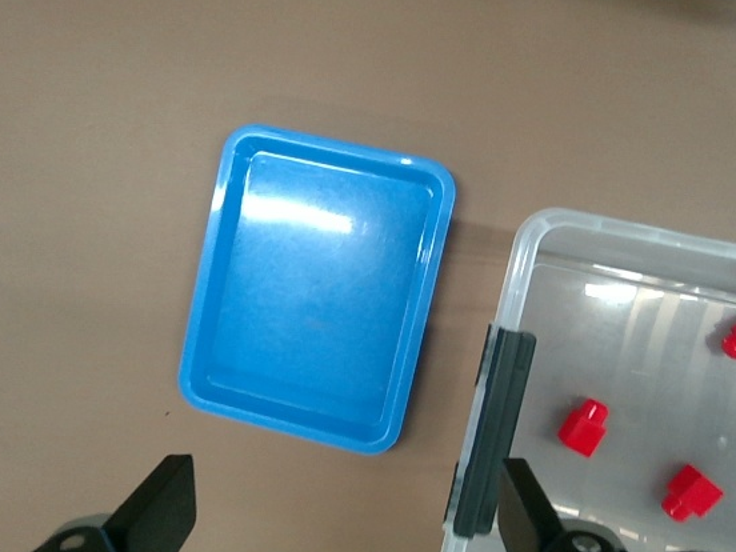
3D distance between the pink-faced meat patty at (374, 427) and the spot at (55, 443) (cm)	Not found
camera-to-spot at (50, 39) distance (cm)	63.5
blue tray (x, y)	(315, 300)
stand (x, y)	Not in frame
